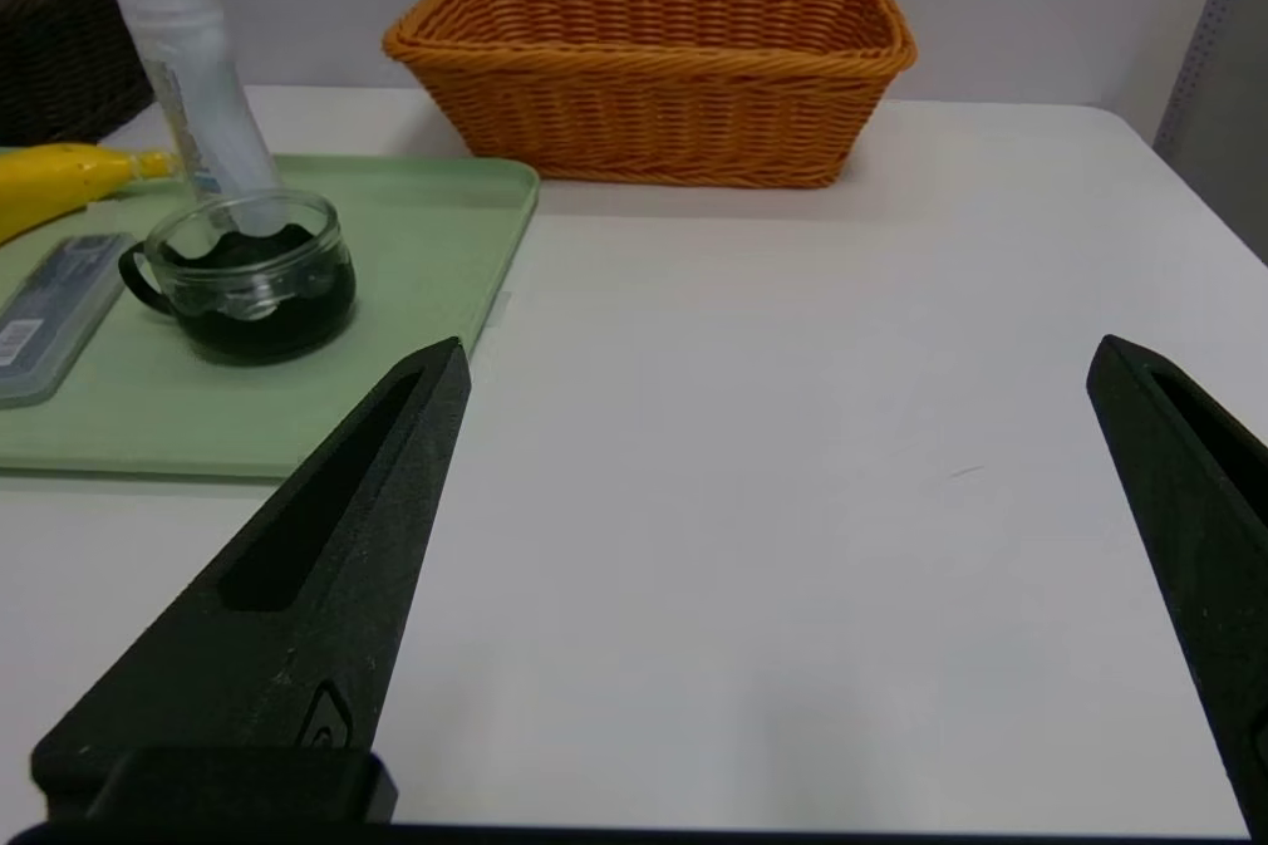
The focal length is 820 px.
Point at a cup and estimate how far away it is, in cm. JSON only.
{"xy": [255, 290], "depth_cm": 32.0}
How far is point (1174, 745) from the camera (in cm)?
22.5
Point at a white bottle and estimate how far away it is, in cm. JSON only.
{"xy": [172, 11], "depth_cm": 35.0}
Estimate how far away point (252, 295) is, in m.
0.321
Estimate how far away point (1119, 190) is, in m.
0.501
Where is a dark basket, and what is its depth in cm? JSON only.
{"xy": [21, 74], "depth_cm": 47.6}
